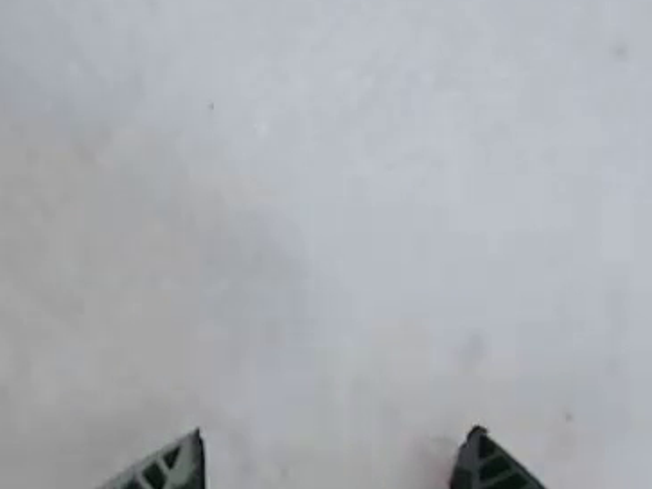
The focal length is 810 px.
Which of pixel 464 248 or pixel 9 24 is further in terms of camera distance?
pixel 464 248

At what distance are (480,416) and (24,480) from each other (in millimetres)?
90

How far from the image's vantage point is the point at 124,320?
0.473 feet

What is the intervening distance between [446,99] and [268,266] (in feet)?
0.175

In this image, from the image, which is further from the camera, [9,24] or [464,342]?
[464,342]

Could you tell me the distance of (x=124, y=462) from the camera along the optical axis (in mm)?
140

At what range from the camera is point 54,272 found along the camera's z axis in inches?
5.56

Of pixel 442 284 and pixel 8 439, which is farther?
pixel 442 284

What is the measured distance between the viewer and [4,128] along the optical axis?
142 millimetres

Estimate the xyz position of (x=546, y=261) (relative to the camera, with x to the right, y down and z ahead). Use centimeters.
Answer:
(4.7, 0.4, 17.9)

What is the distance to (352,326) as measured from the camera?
160 mm

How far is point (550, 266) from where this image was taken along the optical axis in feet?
0.586

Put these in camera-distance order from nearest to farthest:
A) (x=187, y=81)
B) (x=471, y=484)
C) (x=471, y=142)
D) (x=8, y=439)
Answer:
1. (x=471, y=484)
2. (x=8, y=439)
3. (x=187, y=81)
4. (x=471, y=142)

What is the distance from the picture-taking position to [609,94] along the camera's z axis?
7.51 inches

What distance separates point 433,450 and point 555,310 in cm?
4.1

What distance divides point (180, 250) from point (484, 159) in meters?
0.068

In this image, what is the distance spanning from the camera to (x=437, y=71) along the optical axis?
0.176m

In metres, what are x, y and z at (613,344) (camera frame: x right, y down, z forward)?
(0.062, 0.022, 0.181)

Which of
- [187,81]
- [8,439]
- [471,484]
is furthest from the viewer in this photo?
[187,81]

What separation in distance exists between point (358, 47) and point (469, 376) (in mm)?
71

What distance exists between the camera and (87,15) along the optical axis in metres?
0.151

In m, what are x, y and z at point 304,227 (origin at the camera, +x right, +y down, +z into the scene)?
(-0.004, -0.003, 0.160)
